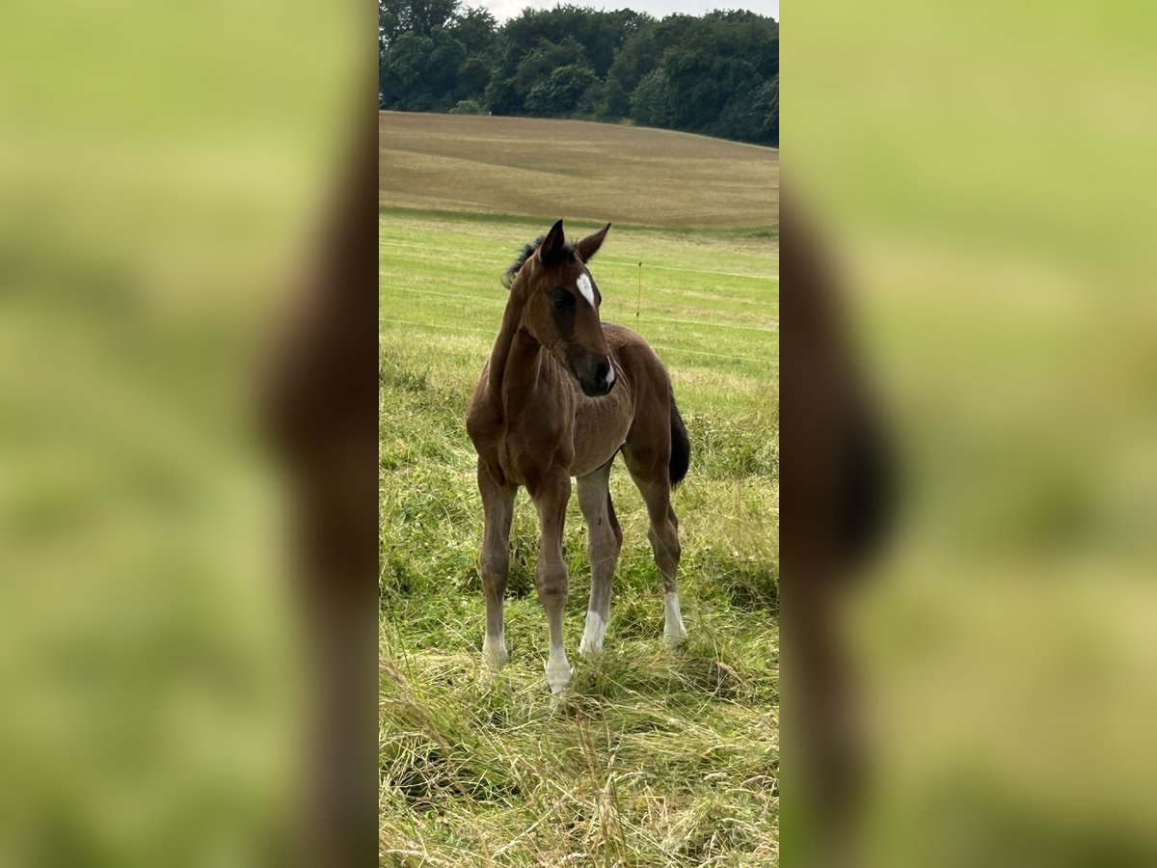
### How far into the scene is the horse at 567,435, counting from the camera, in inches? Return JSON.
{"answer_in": 185.2}

